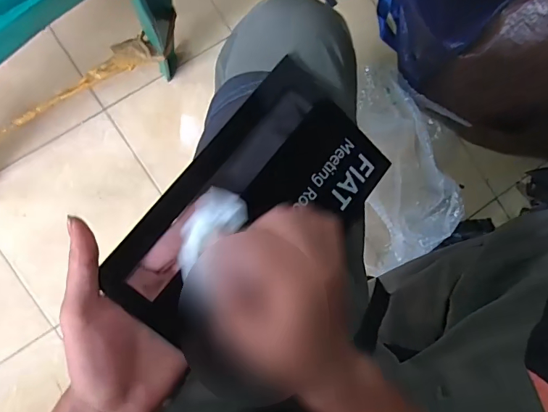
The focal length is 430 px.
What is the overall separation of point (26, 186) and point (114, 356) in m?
0.636

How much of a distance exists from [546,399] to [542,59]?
54.7 centimetres

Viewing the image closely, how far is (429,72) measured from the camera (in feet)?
2.693

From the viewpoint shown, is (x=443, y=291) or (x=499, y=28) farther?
(x=499, y=28)

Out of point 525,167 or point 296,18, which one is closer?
point 296,18

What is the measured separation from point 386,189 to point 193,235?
634 mm

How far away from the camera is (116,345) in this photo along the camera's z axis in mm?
281

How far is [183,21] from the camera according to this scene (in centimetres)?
87.0

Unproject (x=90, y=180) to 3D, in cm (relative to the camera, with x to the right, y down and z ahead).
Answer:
(-34.9, -4.9, 81.7)

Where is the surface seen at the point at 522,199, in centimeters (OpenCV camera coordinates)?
(54.3, -1.3, 94.0)

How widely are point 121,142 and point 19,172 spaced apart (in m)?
0.189

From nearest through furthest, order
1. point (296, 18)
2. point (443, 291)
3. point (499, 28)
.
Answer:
point (296, 18) < point (443, 291) < point (499, 28)

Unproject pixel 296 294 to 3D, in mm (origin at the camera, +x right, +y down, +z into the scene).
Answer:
(14, 53, 259)

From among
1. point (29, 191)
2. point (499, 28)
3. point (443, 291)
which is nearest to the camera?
point (443, 291)

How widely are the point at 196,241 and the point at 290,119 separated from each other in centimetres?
12.4

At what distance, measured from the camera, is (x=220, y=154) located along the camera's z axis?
33.1cm

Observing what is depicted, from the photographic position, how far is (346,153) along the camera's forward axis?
359mm

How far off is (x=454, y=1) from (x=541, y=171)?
1.289ft

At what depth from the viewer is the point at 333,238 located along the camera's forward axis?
0.305 meters

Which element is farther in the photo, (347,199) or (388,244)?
(388,244)

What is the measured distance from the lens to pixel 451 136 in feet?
3.008

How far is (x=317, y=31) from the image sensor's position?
35.7 cm

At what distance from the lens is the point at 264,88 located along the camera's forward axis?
0.337 metres
